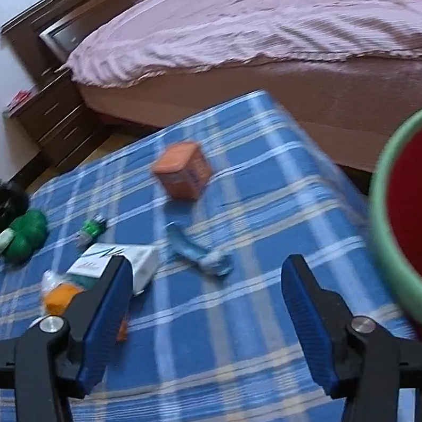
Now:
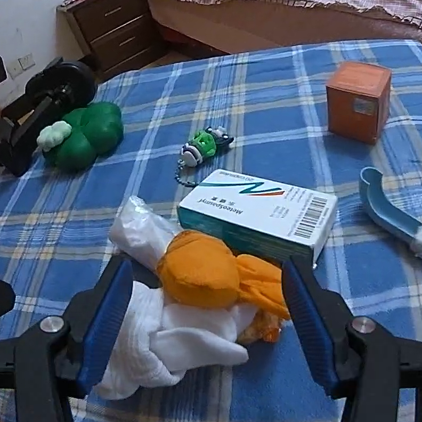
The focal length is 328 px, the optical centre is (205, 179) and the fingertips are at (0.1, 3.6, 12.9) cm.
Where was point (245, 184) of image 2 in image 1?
[104, 250]
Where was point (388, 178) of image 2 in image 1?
[201, 223]
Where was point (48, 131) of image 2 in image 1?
out of view
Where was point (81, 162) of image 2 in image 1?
[23, 256]
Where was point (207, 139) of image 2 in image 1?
[92, 225]
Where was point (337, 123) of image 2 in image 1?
[171, 192]
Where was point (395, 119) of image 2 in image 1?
[218, 174]
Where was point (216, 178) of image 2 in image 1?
[90, 251]
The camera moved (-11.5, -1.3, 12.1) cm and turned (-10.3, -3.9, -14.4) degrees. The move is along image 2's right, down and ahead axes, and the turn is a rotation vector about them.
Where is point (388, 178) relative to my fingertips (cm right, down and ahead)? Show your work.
In image 1: (201, 223)
Lens distortion: too large to triangulate
Depth by eye ≈ 20.7 cm
Right of the camera ≈ 13.0 cm
Down from the camera ≈ -0.1 cm
Offset = (right, down, depth) - fingertips = (13.0, -0.1, 20.7) - (0.1, 3.6, 12.9) = (12.9, -3.7, 7.8) cm
Between the fingers? no
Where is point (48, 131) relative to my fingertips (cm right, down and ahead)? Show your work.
In image 1: out of view, so can't triangulate
Depth by eye ≈ 30.2 cm
Right of the camera ≈ -15.9 cm
Down from the camera ≈ -4.8 cm
Offset = (right, down, depth) - fingertips = (-15.9, -4.8, 30.2) - (0.1, 3.6, 12.9) = (-16.0, -8.4, 17.3) cm
Between the fingers? no
